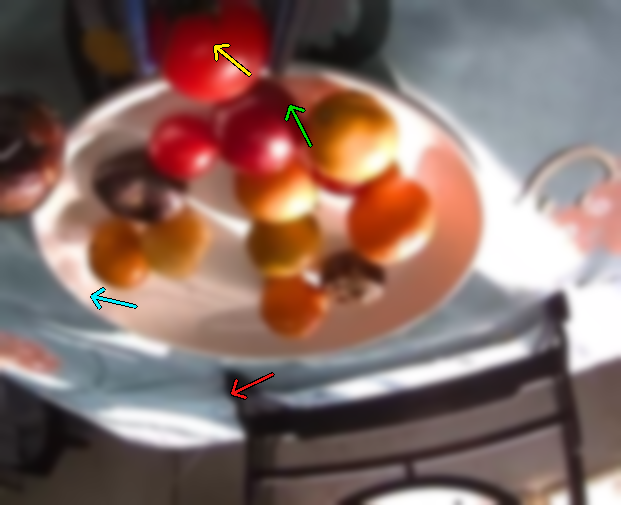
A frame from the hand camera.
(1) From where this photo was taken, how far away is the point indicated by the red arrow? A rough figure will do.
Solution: 482 mm
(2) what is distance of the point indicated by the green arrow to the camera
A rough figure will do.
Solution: 172 mm
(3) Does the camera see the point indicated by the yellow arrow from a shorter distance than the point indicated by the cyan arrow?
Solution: Yes
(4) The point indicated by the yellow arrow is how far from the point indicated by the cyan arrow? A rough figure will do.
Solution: 240 mm
